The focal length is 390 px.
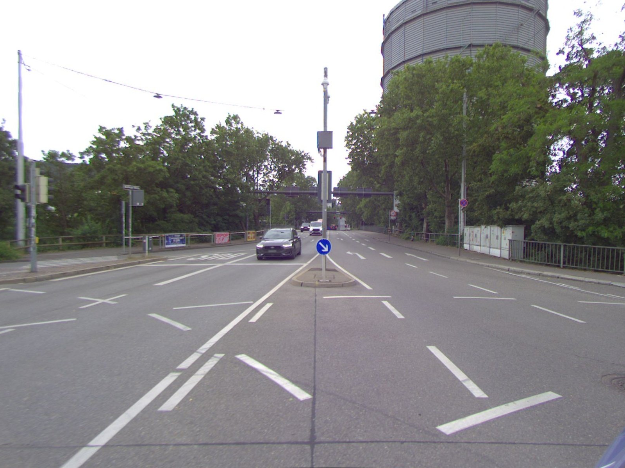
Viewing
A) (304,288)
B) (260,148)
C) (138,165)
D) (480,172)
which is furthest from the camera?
(260,148)

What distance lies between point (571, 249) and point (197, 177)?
28.6 metres

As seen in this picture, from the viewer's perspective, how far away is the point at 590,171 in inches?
682

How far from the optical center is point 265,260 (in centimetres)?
1671

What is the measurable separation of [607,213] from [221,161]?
33.2 meters

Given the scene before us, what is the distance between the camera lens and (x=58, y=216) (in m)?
31.5

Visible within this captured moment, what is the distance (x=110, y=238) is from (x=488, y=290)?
85.1 feet

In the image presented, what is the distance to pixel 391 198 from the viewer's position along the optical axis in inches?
2033

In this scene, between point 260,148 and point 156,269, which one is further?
point 260,148

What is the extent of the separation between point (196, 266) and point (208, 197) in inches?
1115

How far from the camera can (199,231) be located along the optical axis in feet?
114

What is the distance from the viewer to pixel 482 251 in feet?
69.7

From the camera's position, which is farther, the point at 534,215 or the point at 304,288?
the point at 534,215

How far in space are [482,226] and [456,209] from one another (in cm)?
743

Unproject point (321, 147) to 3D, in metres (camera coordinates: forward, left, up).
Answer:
(12.30, -0.28, 2.64)

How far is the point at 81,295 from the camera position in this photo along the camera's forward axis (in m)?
8.60

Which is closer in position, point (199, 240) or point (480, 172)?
point (480, 172)

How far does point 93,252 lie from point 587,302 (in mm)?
24932

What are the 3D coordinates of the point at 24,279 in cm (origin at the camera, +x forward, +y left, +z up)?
(1162, 832, -126)

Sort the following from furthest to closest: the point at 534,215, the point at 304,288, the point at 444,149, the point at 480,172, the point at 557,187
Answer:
the point at 444,149
the point at 480,172
the point at 534,215
the point at 557,187
the point at 304,288

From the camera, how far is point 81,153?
28.0 m

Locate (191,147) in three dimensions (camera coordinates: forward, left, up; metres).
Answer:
(35.50, 10.85, 7.56)

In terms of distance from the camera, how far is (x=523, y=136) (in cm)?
2023
